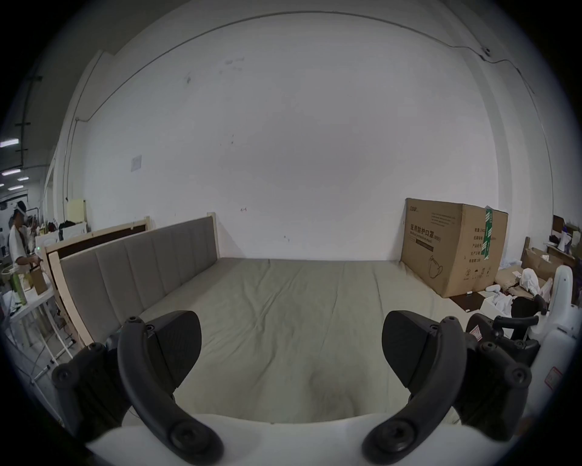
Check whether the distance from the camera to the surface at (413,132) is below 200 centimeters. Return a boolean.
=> true
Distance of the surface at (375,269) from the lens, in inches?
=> 41.8 inches
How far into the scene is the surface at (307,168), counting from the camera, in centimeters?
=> 116.9 centimeters
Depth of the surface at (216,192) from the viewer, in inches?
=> 50.4 inches
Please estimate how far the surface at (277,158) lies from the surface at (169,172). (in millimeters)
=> 1037 millimeters
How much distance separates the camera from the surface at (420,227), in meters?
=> 0.935 meters
